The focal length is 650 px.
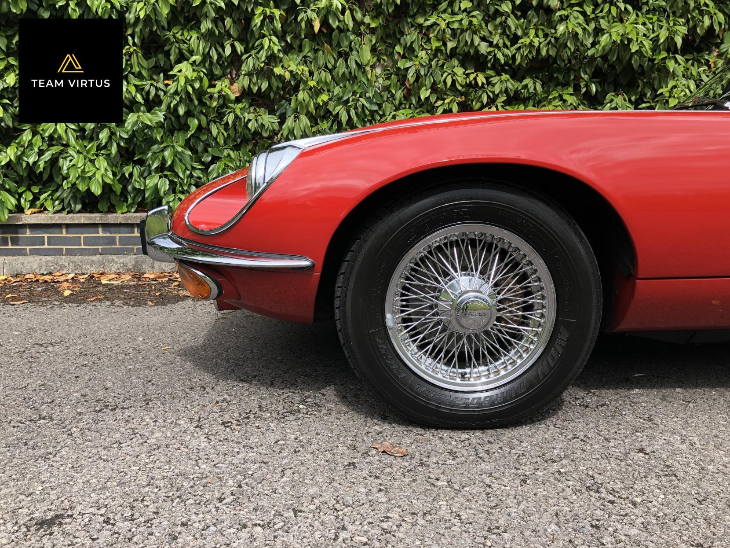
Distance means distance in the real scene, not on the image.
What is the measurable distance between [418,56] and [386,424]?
334cm

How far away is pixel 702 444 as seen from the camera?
2.15m

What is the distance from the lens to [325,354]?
3039 millimetres

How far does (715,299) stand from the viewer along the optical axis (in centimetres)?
222

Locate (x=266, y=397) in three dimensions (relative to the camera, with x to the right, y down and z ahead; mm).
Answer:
(-383, 481, 2545)

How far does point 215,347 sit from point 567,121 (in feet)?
6.36

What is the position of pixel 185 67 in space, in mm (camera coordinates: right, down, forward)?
(-1276, -1471, 4652)

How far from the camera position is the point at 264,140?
16.4ft

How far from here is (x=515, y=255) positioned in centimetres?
224

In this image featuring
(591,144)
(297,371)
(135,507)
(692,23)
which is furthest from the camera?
(692,23)

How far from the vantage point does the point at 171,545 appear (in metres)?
1.62

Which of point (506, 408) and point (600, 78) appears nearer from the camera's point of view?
point (506, 408)

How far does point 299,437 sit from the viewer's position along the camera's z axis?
7.21 feet

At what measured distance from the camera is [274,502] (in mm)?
1800

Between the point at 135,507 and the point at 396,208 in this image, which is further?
the point at 396,208

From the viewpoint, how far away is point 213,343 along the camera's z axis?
10.7 ft

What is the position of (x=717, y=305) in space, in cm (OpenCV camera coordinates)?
(121, 11, 224)

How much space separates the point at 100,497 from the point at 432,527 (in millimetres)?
926

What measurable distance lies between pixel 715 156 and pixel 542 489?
1192mm

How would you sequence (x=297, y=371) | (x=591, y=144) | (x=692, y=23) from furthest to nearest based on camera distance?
(x=692, y=23), (x=297, y=371), (x=591, y=144)

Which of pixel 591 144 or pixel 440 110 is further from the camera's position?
pixel 440 110

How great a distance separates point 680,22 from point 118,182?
13.8 feet

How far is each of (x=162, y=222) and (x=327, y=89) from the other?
102 inches
